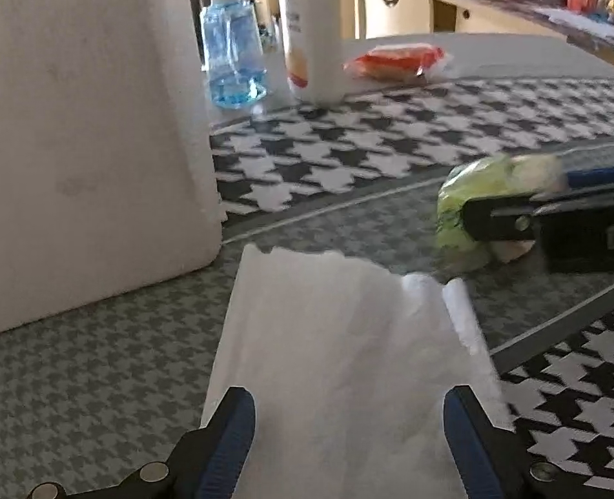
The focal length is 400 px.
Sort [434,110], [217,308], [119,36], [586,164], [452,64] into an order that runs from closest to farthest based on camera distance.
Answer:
[119,36]
[217,308]
[586,164]
[434,110]
[452,64]

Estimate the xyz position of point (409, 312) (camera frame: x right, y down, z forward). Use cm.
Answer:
(4.0, 2.5, 15.0)

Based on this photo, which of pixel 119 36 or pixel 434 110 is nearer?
pixel 119 36

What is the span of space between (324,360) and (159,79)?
114 mm

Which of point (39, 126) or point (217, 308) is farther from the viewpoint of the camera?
point (217, 308)

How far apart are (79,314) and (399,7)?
113.7 centimetres

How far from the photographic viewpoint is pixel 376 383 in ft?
0.432

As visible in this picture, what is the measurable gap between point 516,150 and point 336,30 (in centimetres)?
15.1

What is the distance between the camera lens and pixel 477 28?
2.529ft

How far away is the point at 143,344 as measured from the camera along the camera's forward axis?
156 millimetres

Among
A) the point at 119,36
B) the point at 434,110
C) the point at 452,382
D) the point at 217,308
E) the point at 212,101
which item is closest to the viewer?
the point at 119,36

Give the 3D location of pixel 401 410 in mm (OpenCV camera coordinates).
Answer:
(31, 54, 124)

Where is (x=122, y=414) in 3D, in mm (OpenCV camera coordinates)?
(-74, 61, 133)

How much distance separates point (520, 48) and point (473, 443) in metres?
0.518

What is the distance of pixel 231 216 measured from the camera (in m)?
0.208

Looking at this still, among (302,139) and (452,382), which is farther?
(302,139)

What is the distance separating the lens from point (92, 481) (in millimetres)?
113

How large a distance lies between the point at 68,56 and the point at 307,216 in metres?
0.136

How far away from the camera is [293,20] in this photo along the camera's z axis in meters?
0.252

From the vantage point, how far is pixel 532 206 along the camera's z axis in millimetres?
125

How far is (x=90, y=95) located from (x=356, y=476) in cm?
15.2

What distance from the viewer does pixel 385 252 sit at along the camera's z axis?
17.8cm

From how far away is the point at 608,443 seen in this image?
0.100 m
